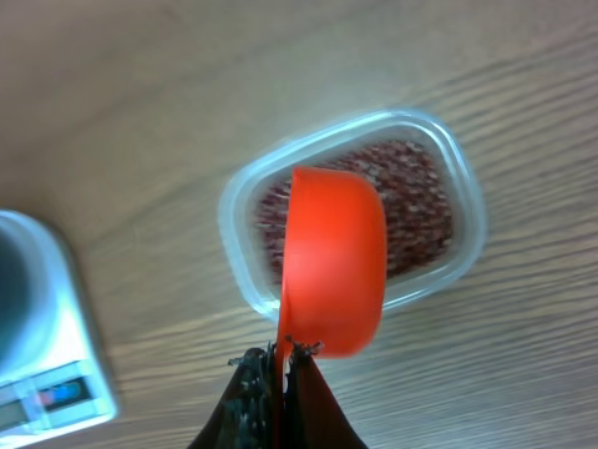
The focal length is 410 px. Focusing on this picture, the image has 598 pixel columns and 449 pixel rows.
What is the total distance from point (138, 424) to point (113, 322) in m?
0.097

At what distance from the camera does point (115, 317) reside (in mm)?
372

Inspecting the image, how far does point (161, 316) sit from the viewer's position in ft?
1.189

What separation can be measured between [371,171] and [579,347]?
0.196 metres

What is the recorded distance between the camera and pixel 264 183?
0.283 m

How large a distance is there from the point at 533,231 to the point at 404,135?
12.4cm

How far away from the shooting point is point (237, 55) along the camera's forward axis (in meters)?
0.347

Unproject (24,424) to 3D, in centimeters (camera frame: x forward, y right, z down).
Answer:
(37.4, -26.1, 19.0)

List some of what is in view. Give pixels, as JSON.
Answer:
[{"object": "scoop", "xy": [329, 263]}]

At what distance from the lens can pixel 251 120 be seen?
34.5 cm

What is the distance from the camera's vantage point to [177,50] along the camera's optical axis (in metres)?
0.359

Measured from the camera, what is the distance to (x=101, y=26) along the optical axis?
37.5 centimetres

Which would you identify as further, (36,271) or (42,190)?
(42,190)

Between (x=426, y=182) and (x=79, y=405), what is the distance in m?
0.357

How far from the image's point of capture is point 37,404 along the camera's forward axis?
0.369 meters

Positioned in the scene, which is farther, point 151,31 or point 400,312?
point 151,31

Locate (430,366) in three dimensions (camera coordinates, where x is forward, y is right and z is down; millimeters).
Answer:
(315, 102, 110)

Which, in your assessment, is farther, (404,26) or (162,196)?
(162,196)
